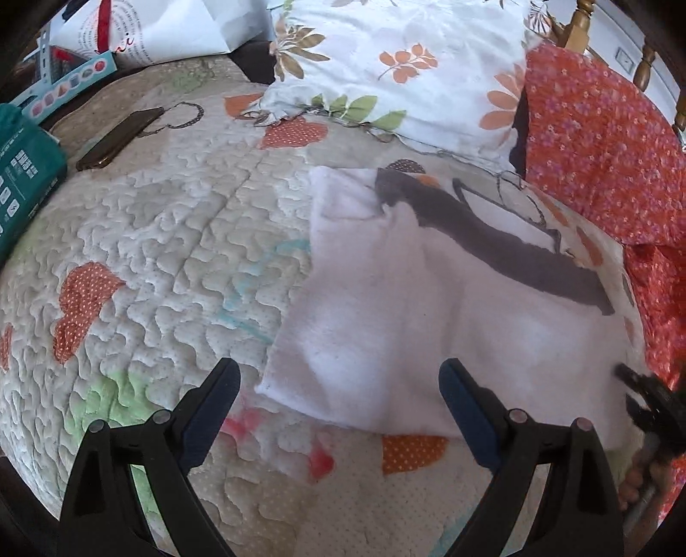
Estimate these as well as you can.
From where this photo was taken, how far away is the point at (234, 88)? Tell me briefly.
Approximately 36.3 cm.
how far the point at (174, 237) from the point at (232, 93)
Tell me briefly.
My estimate is 34.0 cm.
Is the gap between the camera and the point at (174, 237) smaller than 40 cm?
Yes.
